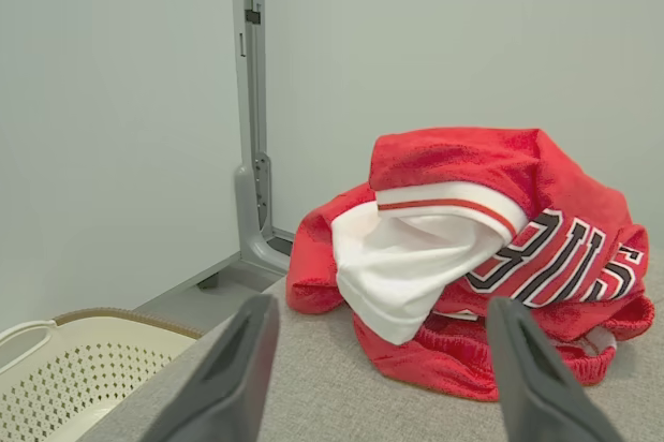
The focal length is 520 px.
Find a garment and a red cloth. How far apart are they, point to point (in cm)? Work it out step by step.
Garment: pixel (478, 218), depth ≈ 25.0 cm
Red cloth: pixel (569, 266), depth ≈ 26.4 cm
Gap in the image plane ≈ 5.3 cm
Depth gap = 26.4 − 25.0 = 1.4 cm
Straight-line distance = √(gap in the image plane² + depth gap²) = √(5.3² + 1.4²) = 5.5 cm
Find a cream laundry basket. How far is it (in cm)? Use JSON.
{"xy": [20, 411], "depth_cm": 65.2}
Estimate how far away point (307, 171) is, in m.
1.004
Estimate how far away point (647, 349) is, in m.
0.331
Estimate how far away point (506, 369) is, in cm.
9.1
